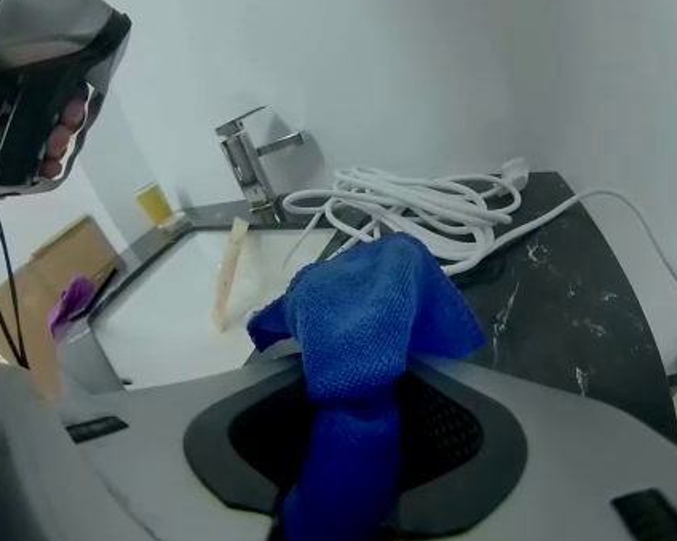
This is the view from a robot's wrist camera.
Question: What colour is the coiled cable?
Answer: The coiled cable is white.

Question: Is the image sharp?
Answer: No, it looks somewhat soft and hazy.

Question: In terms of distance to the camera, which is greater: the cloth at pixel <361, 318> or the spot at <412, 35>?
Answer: The spot at <412, 35> is more distant.

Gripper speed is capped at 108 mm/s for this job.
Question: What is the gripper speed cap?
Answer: 108 mm/s

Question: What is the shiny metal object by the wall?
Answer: It is a tap with a lever handle.

